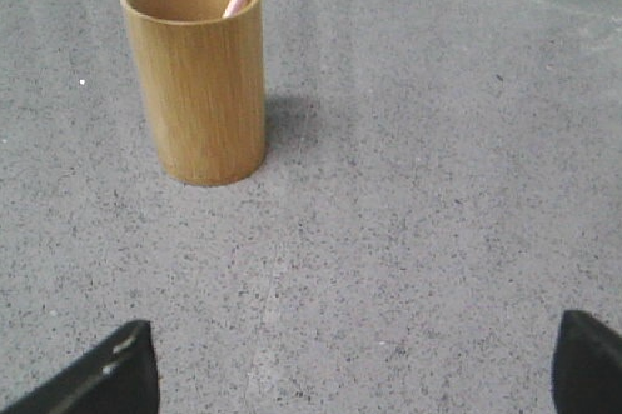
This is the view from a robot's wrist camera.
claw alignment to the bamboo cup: 9.6 centimeters left; 1.8 centimeters up
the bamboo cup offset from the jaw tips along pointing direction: 26.8 centimeters
